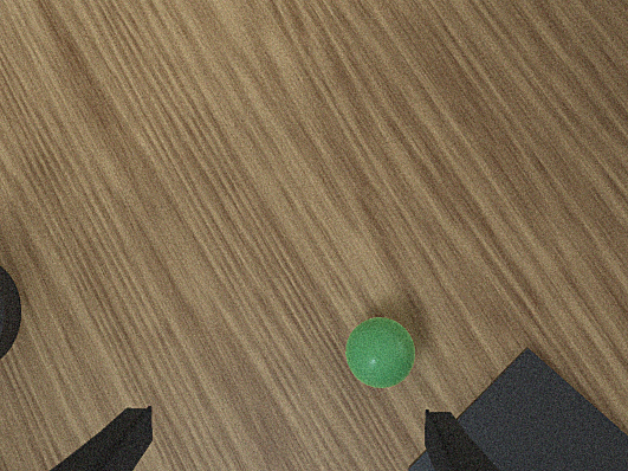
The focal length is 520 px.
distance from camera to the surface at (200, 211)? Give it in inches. 15.0 inches
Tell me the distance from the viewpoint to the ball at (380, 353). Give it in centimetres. 30.2 centimetres
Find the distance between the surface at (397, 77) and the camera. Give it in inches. 13.8 inches
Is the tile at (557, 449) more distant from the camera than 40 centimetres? no
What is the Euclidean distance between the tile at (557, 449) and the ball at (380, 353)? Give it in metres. 0.121 metres
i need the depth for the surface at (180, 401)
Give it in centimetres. 37.7 centimetres
